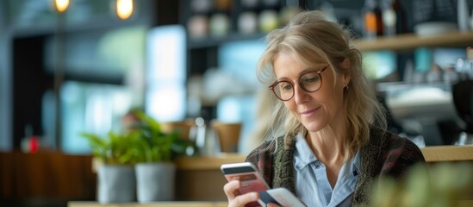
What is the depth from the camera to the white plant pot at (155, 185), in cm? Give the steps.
Opposite edges: (154, 162), (154, 201)
Real span across the view ≈ 18.3 cm
Span in pixels = 201 - 162 = 39 px
Focal length ≈ 770 px
Depth = focal length * real span / span in pixels = 770 * 18.3 / 39 = 361.3 cm
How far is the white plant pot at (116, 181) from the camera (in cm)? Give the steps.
Opposite edges: (116, 164), (116, 203)
Real span across the view ≈ 18.1 cm
Span in pixels = 203 - 164 = 39 px
Depth = focal length * real span / span in pixels = 770 * 18.1 / 39 = 357.4 cm
